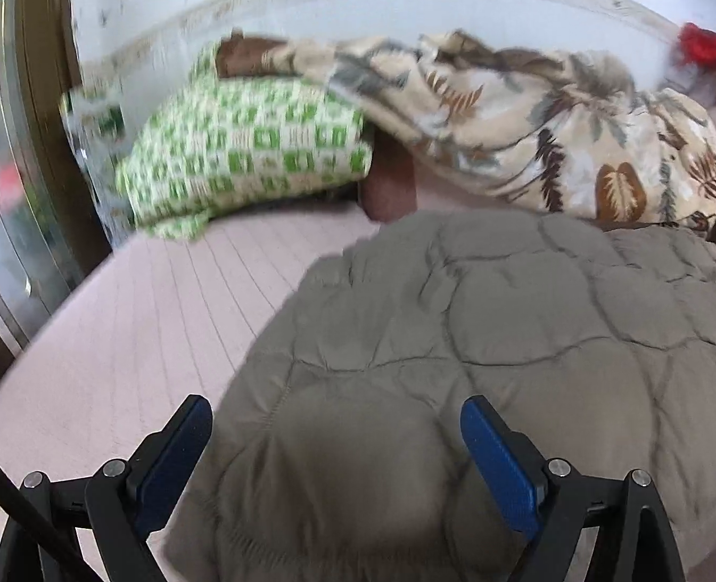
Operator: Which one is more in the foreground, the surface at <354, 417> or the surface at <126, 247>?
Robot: The surface at <354, 417>.
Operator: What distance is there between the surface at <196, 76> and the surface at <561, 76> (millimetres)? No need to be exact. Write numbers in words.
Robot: Seven hundred ninety-three millimetres.
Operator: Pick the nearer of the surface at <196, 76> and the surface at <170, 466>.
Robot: The surface at <170, 466>.
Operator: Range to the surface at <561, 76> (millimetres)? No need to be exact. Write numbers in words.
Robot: Four hundred forty-five millimetres.
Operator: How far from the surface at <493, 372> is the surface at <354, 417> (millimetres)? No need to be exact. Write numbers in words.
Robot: Sixty-eight millimetres.
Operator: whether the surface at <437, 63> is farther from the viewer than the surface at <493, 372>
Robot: Yes.
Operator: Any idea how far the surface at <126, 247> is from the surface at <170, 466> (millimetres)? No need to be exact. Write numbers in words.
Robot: Six hundred fifty-eight millimetres.
